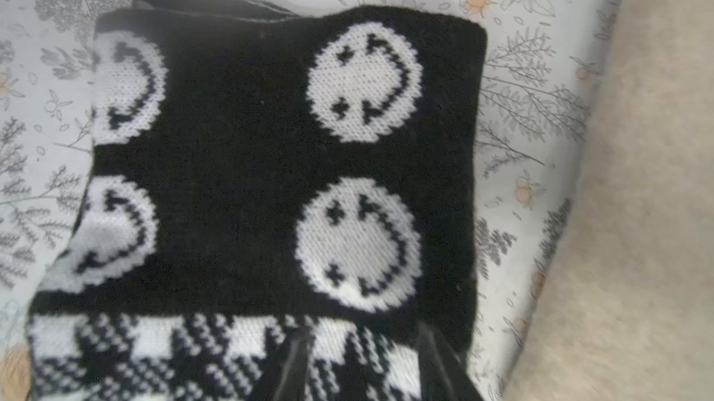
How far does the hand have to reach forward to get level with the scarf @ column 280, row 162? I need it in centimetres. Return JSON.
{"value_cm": 8.6}

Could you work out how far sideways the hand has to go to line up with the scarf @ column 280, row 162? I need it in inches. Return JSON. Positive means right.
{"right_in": -1.8}

